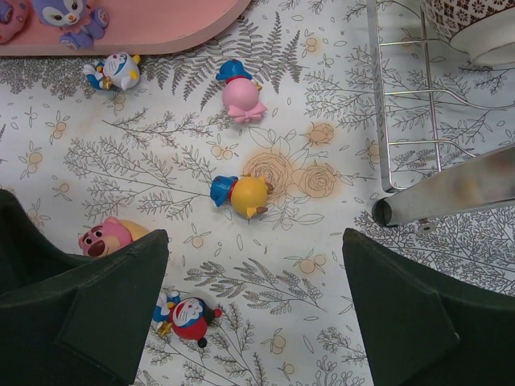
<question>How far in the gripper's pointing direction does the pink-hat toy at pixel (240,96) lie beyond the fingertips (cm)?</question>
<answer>13.6 cm.</answer>
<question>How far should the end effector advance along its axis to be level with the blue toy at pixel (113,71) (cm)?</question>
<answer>16.5 cm.</answer>
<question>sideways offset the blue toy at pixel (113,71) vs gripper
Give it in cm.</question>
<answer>Left by 11.9 cm.</answer>
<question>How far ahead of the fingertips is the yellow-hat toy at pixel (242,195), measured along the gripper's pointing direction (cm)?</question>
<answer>6.7 cm.</answer>
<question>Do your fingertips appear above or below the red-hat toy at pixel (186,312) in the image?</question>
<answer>Above.</answer>
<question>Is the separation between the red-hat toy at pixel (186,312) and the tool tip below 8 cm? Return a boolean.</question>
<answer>False</answer>
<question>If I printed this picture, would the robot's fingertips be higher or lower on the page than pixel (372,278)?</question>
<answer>Higher.</answer>
